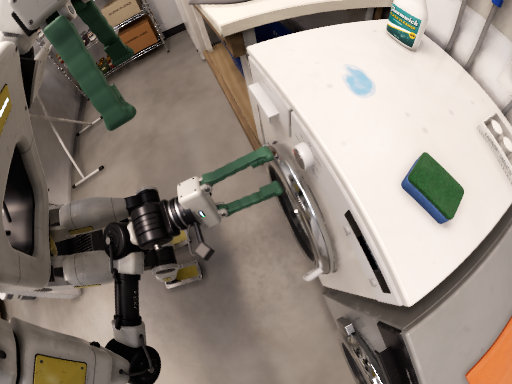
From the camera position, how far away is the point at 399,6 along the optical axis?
1.085 feet

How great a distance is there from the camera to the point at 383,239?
0.883 feet

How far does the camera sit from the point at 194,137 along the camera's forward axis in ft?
4.72

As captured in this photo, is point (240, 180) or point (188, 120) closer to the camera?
point (240, 180)

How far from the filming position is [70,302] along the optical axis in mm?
1122

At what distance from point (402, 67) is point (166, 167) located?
136.4 cm

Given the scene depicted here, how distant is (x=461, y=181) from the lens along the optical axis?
275mm

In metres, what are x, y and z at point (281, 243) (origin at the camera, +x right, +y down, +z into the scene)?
(0.129, 0.261, 1.119)

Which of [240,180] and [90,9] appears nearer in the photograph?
[90,9]

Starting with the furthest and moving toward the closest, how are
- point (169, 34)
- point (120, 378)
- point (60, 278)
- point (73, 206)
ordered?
point (169, 34) > point (60, 278) > point (73, 206) > point (120, 378)

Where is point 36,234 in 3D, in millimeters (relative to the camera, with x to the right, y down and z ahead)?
(-574, 111, 383)

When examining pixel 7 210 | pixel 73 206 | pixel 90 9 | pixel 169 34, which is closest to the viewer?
pixel 90 9

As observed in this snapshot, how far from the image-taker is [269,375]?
2.860 ft

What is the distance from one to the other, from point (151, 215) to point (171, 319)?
96.4 centimetres

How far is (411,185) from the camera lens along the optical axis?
267 millimetres

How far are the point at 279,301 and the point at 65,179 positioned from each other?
6.240 ft

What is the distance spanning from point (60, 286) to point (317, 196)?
2.548 ft

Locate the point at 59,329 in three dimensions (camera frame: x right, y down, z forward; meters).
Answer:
(-1.538, 1.076, 1.045)

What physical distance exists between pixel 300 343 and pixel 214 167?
1.09m

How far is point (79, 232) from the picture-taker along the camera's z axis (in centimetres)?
59.1

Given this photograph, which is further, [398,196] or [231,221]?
[231,221]

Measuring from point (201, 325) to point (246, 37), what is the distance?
124.8cm

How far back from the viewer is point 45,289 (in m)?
0.44
